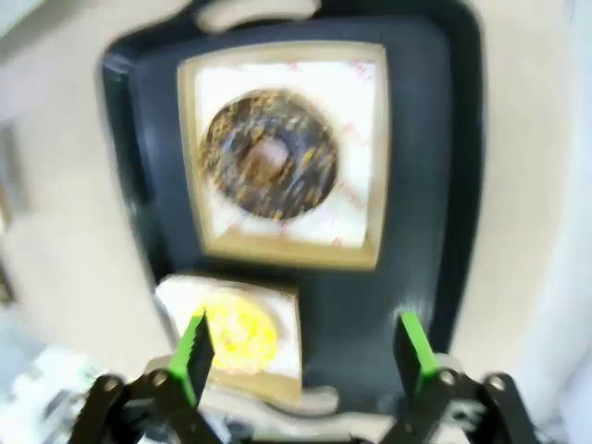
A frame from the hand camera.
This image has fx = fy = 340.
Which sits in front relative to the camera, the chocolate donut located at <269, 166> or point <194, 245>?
The chocolate donut located at <269, 166>
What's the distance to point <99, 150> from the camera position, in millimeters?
Roughly 297 millimeters
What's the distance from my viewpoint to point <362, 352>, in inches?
Roughly 12.4 inches
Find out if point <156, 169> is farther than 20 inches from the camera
No
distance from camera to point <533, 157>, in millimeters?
Roughly 199 millimeters
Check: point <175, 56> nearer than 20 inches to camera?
Yes
